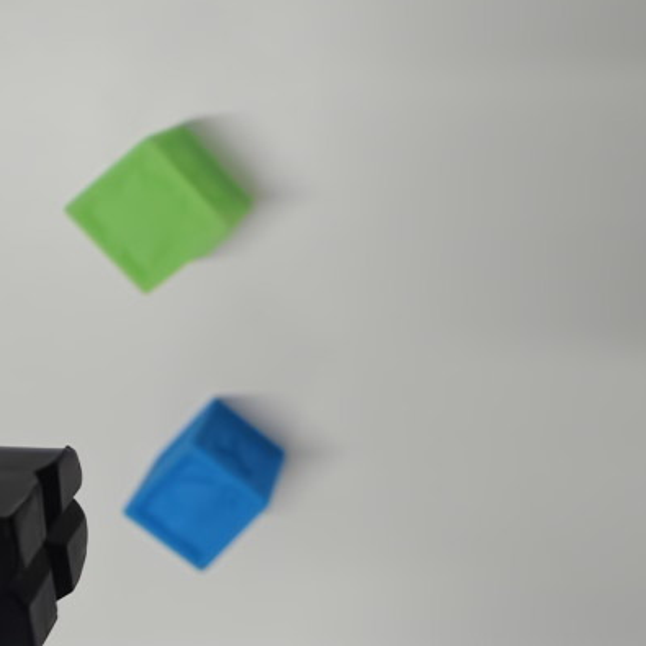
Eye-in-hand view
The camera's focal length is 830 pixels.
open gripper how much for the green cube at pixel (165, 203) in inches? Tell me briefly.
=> The green cube at pixel (165, 203): about 2.8 inches.
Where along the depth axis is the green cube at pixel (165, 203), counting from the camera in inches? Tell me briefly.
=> About 15.2 inches.
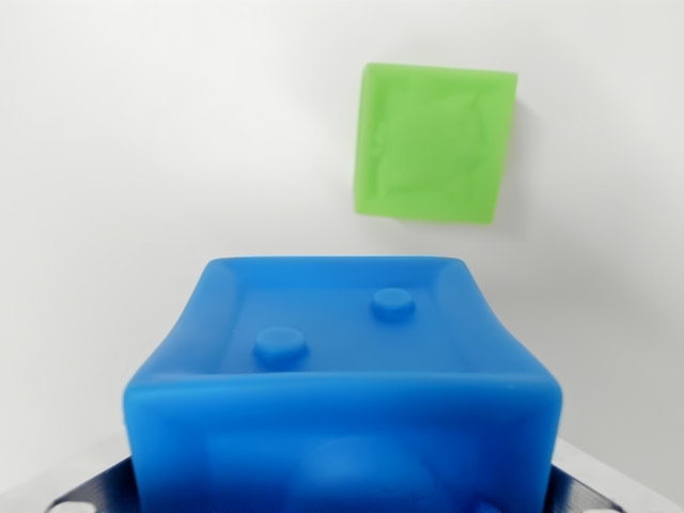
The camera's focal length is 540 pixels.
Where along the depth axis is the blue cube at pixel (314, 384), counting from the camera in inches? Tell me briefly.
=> About 2.7 inches.
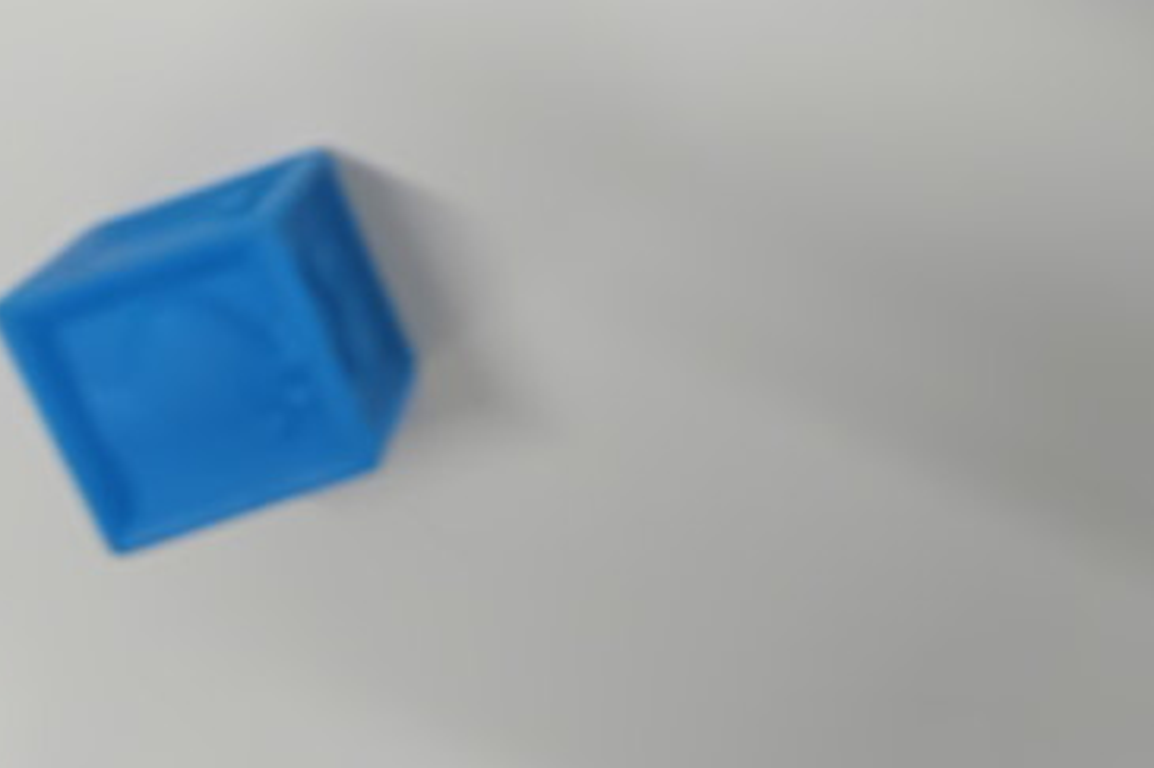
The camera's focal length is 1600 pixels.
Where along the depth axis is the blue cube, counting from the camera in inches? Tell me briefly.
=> About 11.4 inches.
